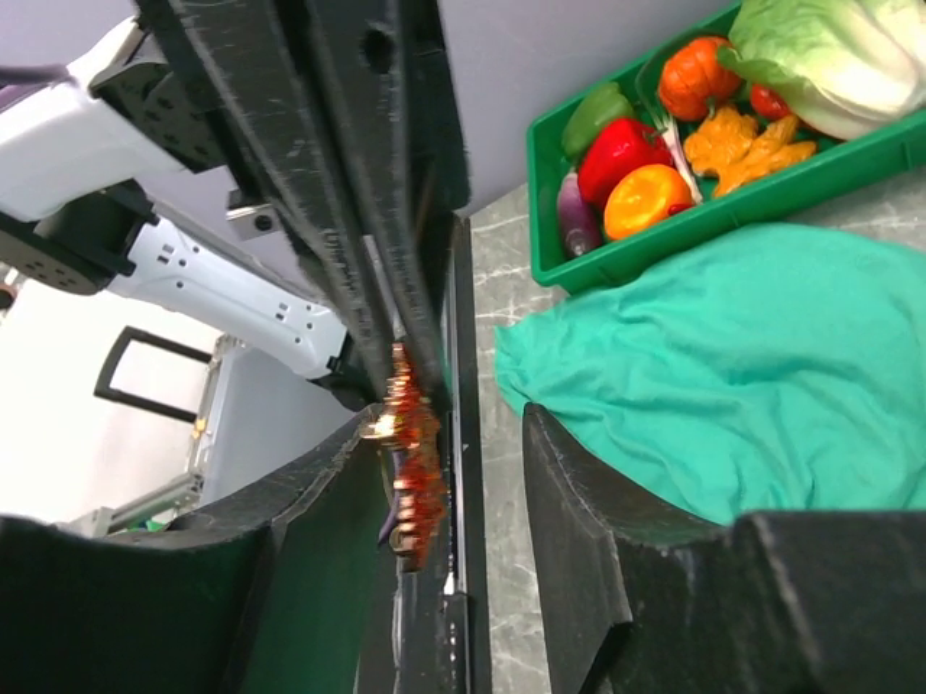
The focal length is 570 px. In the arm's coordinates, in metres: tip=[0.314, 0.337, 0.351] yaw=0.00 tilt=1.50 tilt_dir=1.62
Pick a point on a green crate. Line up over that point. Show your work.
Green crate: at (844, 166)
Going straight down, the gripper lands at: (454, 414)
Offset right in the image ≈ 0.145 m
Offset up in the image ≈ 0.287 m
Image right, in the arm's axes = (cos(yaw), sin(yaw)) = (cos(0.00), sin(0.00)) = (1.000, 0.000)
Image up, in the arm's axes = (-sin(yaw), cos(yaw)) = (0.000, 1.000)
Move = offset right * image right + offset up * image up = 0.145 * (1.000, 0.000) + 0.287 * (0.000, 1.000) = (0.145, 0.287) m
Goal = tip + move = (0.314, 0.337) + (0.145, 0.287) = (0.459, 0.624) m
Distance to move = sqrt(0.145^2 + 0.287^2) = 0.322 m
Lined up to begin with (within 0.02 m)? 0.322 >= 0.02, so no
